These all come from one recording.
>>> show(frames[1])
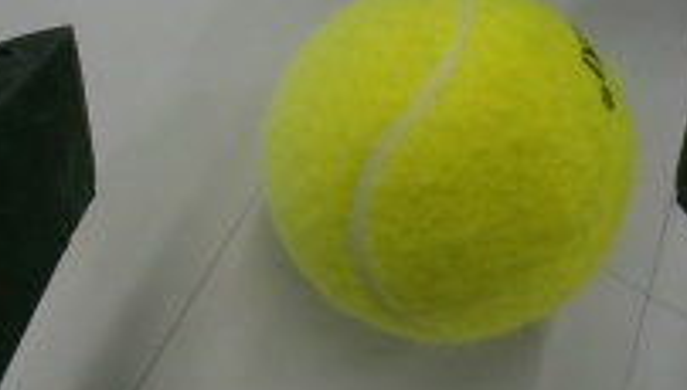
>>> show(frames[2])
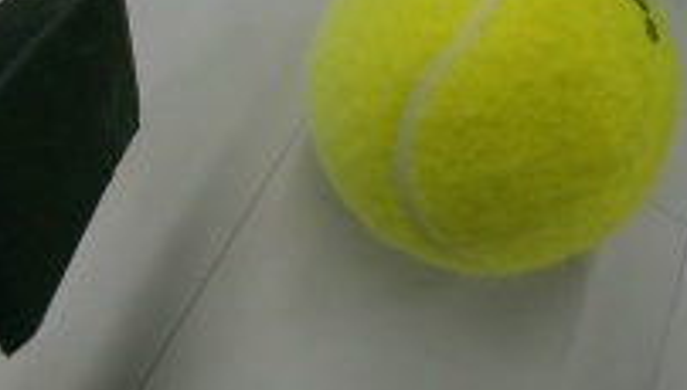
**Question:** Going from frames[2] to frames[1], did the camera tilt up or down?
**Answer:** Up

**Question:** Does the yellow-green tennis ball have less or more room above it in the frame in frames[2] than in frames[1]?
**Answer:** Less

